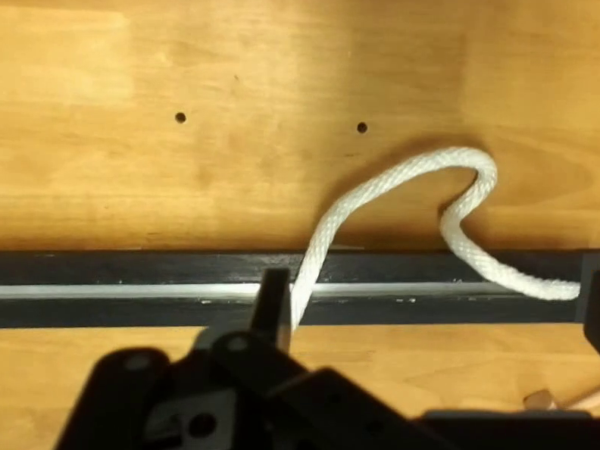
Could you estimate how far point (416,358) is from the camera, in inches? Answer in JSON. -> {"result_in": 22}
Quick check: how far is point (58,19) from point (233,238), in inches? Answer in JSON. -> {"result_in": 9}
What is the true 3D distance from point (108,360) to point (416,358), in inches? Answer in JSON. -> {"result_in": 19}
